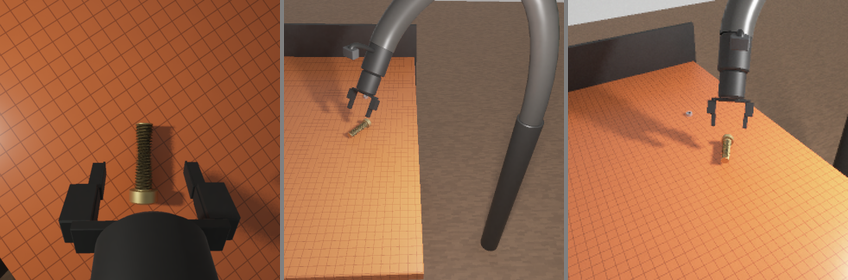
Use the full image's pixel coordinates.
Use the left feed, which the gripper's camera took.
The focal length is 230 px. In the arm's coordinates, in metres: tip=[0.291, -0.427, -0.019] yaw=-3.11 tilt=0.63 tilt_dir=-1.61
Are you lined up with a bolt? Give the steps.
Bolt: pixel (144, 169)
Spot straight below the gripper: (139, 163)
Error right in the image ≈ 0.005 m
Error up in the image ≈ -0.006 m
Image right, in the arm's axes = (cos(yaw), sin(yaw)) = (cos(-3.11), sin(-3.11)) = (-1.000, -0.032)
Image up, in the arm's axes = (-sin(yaw), cos(yaw)) = (0.032, -1.000)
Move = error right × image right + error up × image up = 0.005 × (-1.000, -0.032) + (-0.006) × (0.032, -1.000) = (-0.005, 0.006) m
Goal = tip + move = (0.291, -0.427) + (-0.005, 0.006) = (0.286, -0.421) m
Length of the move = √((-0.005)² + 0.006²) = 0.008 m
Lined up (within 0.02 m)? 0.008 < 0.02, so yes
